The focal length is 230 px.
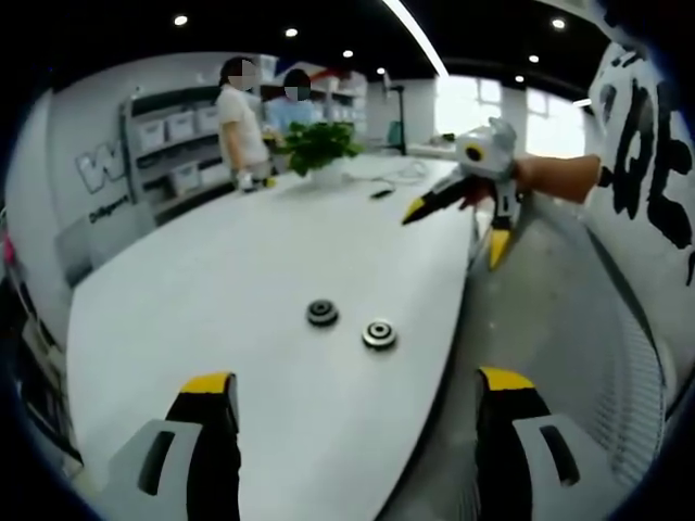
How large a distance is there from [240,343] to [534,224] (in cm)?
45.9

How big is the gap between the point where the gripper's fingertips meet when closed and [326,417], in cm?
12.9

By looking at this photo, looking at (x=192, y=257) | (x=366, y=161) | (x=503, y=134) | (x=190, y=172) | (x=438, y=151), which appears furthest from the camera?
(x=438, y=151)

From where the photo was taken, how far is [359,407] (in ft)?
0.680

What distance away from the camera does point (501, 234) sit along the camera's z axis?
0.853 feet

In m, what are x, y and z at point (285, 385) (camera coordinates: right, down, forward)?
(-0.077, 0.135, 0.229)

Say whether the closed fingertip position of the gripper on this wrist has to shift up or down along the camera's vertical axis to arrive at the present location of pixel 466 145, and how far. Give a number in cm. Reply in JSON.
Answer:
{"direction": "up", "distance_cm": 21.1}

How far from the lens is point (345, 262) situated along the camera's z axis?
43.9 centimetres

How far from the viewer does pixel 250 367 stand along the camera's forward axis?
0.248m

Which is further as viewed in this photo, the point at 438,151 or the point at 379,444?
the point at 438,151

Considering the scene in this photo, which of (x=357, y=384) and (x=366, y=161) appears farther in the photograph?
(x=366, y=161)

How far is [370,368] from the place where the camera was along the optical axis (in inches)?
9.78

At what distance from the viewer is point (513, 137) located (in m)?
0.200

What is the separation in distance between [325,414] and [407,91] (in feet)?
18.241

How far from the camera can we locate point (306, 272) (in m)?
0.416

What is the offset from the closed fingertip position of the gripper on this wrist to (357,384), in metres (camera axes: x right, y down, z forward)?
(0.001, 0.071, 0.115)

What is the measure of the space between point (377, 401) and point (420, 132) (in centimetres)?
520.3

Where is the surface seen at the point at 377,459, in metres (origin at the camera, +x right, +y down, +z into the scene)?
(0.022, 0.178, 0.158)

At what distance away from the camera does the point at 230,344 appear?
27.8 cm

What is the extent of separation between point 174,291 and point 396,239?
507 mm

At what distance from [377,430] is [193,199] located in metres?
2.837

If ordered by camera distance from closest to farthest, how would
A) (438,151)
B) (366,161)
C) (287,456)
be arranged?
1. (287,456)
2. (366,161)
3. (438,151)

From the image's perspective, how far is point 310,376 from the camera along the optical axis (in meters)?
0.242

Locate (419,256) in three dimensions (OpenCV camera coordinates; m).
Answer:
(0.130, -0.020, 0.442)

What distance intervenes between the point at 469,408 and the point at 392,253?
1.062ft

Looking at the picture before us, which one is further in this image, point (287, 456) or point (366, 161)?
point (366, 161)

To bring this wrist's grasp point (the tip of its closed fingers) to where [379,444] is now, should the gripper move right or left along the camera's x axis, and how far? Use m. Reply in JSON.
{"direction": "right", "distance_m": 0.021}
